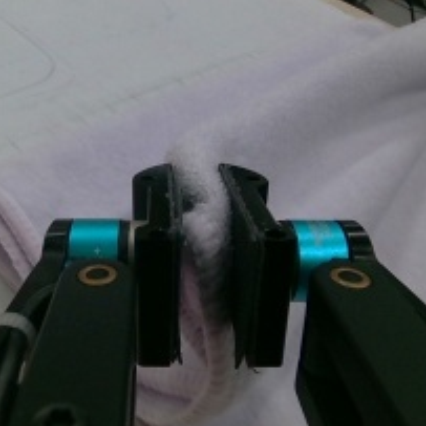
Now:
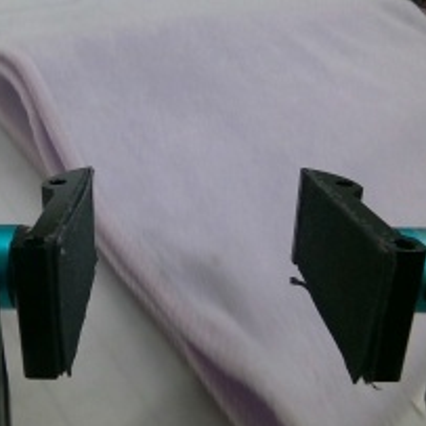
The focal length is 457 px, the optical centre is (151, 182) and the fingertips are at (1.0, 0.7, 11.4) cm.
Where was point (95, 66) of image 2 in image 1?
[78, 183]
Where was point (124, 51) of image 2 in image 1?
[106, 156]
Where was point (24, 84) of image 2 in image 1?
[5, 224]
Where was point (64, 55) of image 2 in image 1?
[44, 182]
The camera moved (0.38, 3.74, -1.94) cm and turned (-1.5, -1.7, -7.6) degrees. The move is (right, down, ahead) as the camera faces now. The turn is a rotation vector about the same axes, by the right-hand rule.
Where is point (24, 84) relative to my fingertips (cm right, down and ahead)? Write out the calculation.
Match in image 1: (5, 224)
Lens distortion: small
Corrected for the turn = (5, 224) rotated by (1.5, 1.7, 7.6) degrees = (17, 193)
Shift in y = 193 - 84 = 109 px
Pixels from centre = 193 - 182 = 11 px
Depth = (focal length * move down - pixels from centre * move ahead) / shift = (457 * 3.74 - 11 * (-1.94)) / 109 = (1709.18 - (-21.34)) / 109 = 1730.52 / 109 = 15.9 cm
Right of the camera = (x - centre x) * depth / focal length = (24 - 151) * 15.9 / 457 = -4.4 cm
Down from the camera = (y - centre y) * depth / focal length = (84 - 182) * 15.9 / 457 = -3.4 cm
Offset = (right, down, depth) - fingertips = (-4.4, -3.4, 15.9) - (1.0, 0.7, 11.4) = (-5.4, -4.1, 4.5) cm
Would closing now pinch that exact spot? no
